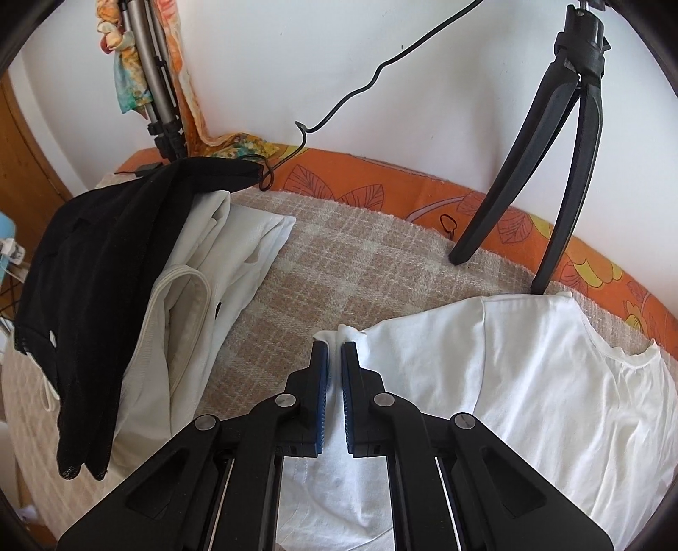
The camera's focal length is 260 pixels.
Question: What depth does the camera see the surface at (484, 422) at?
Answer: 4.3 inches

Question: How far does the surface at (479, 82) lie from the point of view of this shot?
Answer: 5.3 inches

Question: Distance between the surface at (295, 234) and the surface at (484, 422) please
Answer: 7.0 inches

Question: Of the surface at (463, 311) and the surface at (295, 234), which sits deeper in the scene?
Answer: the surface at (295, 234)

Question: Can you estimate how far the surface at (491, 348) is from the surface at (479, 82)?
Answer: 7.7 inches

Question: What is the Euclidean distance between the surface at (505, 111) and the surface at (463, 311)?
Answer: 6.5 inches

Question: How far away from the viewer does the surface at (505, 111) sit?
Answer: 5.6 inches

